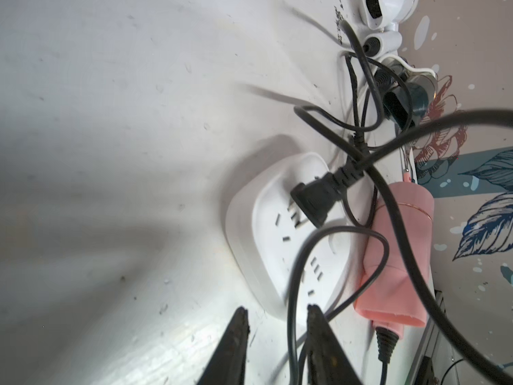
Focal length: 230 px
### fingers to the black plug at pixel (315, 196) how far
Measure in inches. Number only.
2.5

### fingers to the white square power strip how far
Measure in inches. Number only.
1.9

